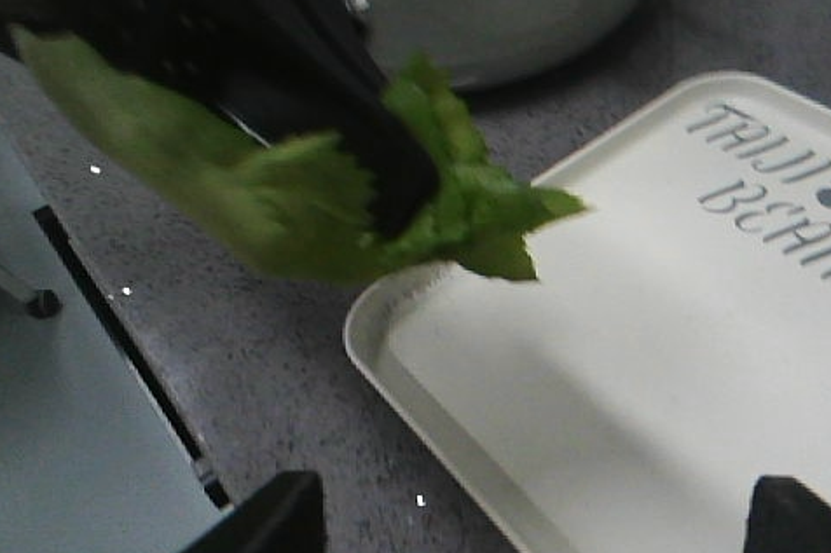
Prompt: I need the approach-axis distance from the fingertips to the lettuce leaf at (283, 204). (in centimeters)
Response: 10.1 cm along the approach axis.

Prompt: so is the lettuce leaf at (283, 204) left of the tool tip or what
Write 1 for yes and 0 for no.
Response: 1

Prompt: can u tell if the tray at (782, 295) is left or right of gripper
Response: Right.

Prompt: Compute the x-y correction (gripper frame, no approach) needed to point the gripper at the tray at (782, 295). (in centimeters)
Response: Move the gripper 10.9 cm to the right and 5.4 cm down.

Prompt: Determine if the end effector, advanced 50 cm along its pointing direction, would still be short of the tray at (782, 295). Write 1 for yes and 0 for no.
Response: 0

